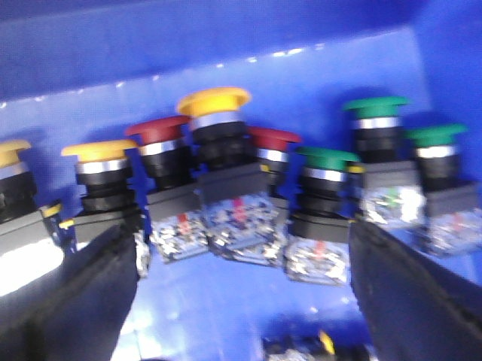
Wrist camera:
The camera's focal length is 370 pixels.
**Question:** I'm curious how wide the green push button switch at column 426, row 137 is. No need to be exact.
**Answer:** about 0.01 m

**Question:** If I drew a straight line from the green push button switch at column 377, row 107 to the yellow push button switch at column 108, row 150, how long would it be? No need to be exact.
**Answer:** about 0.15 m

